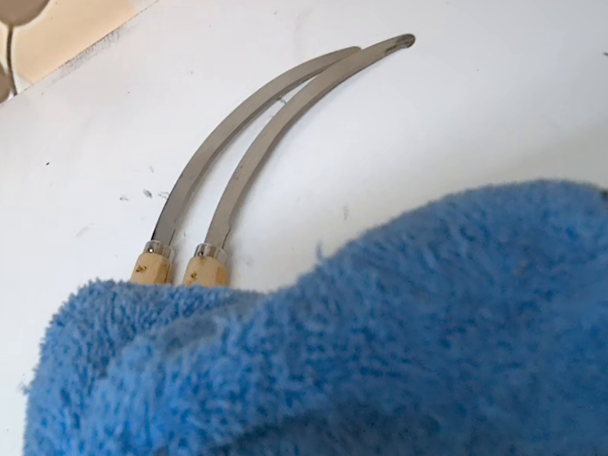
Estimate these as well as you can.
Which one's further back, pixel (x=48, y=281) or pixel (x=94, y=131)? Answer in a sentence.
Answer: When pixel (x=48, y=281) and pixel (x=94, y=131) are compared by camera distance, the farther is pixel (x=94, y=131).
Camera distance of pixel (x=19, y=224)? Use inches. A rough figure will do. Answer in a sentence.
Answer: The camera depth at pixel (x=19, y=224) is 14 inches.
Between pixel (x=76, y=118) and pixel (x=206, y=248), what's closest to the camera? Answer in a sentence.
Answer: Weighing pixel (x=76, y=118) against pixel (x=206, y=248) for camera distance, the nearer is pixel (x=206, y=248).
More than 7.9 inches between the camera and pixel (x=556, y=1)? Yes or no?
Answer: yes
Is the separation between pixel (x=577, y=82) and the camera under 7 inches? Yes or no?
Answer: no
